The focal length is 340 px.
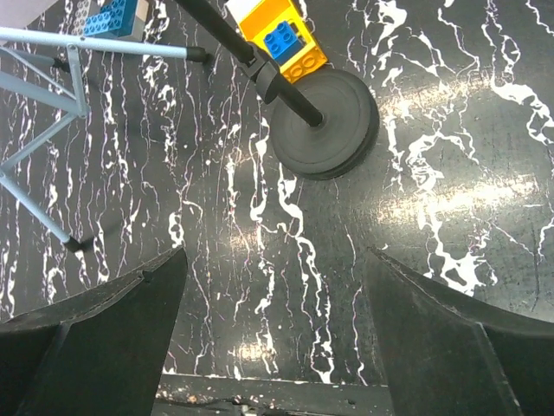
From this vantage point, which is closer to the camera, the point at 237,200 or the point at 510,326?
the point at 510,326

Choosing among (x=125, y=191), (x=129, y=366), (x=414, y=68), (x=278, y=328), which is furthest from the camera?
(x=125, y=191)

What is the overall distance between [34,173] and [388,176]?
2.179 ft

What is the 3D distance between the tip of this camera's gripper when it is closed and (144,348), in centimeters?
6.4

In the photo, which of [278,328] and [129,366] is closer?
[129,366]

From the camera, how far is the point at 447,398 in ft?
0.25

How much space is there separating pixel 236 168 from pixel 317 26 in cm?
18.4

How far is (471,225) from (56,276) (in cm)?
61.7

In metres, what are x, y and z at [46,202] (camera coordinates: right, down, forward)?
(-0.424, -0.017, 0.616)

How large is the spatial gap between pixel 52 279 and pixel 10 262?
155 mm

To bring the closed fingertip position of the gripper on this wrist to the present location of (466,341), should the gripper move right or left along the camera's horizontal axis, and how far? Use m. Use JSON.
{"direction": "right", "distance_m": 0.040}

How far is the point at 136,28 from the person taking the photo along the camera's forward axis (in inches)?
20.57

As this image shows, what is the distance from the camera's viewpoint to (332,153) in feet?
1.08

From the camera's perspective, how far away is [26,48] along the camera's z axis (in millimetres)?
733

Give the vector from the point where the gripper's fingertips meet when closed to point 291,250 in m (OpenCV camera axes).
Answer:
(0.016, 0.022, 0.211)

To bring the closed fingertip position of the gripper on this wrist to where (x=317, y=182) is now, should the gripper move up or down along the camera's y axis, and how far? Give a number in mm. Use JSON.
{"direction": "up", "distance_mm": 50}

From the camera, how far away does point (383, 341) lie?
0.403 feet

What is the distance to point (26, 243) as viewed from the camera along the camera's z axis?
63.2 centimetres

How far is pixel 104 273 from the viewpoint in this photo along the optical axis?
509mm

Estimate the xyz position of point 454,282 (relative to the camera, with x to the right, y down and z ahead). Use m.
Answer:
(0.148, 0.059, 0.282)

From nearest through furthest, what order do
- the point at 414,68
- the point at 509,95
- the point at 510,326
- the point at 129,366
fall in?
the point at 510,326 < the point at 129,366 < the point at 509,95 < the point at 414,68

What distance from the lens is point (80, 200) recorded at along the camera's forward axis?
1.845 ft

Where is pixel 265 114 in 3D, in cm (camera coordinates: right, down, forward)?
(-1.4, -11.3, 39.8)

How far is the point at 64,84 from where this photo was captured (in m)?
0.64

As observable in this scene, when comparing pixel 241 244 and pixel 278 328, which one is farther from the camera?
pixel 241 244

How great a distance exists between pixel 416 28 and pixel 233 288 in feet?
1.08

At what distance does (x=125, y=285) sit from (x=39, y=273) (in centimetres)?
63.4
